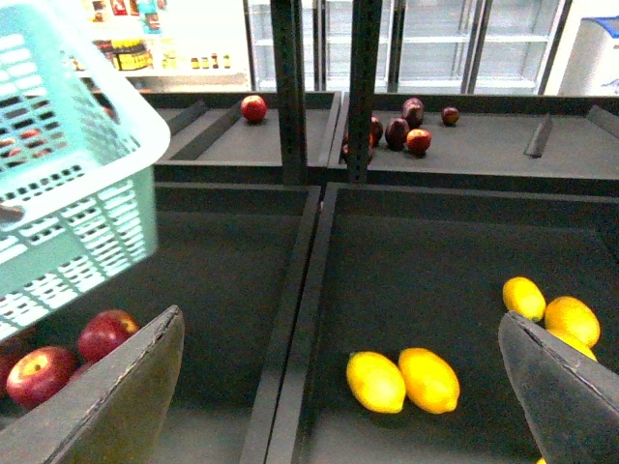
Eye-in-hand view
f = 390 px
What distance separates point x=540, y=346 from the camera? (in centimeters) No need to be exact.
8 cm

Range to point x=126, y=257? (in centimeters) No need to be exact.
43 cm

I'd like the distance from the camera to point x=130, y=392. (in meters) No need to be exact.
0.07 m

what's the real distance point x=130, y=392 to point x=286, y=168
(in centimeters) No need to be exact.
87 cm

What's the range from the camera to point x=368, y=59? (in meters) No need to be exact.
0.77 m

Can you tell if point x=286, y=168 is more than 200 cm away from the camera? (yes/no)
no

